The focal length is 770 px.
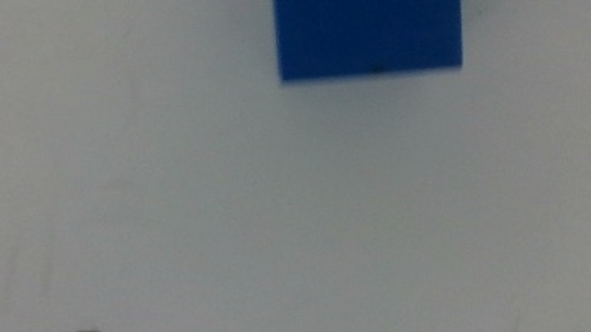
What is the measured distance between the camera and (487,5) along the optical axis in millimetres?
260

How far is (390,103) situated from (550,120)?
0.06 meters

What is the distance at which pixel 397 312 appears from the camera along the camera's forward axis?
28.1cm

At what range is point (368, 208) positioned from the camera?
0.898 feet

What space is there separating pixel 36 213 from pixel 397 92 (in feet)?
0.43

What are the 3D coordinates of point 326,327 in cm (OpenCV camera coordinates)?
(1.1, 5.9, 28.2)

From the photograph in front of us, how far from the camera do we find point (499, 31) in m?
0.26

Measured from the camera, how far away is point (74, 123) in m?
0.26

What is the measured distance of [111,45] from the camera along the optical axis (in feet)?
0.85

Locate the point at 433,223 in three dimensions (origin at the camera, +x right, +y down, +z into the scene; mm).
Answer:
(49, 21, 275)

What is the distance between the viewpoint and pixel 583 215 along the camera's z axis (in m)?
0.28

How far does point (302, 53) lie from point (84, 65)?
88mm

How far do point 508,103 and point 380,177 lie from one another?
51 mm

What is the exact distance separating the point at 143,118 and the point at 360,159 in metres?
0.08

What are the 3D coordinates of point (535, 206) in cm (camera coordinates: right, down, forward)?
(8.6, 1.5, 27.5)

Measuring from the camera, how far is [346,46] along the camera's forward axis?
21.0 centimetres

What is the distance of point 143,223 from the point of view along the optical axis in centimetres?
27.2

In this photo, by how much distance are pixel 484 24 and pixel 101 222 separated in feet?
0.49
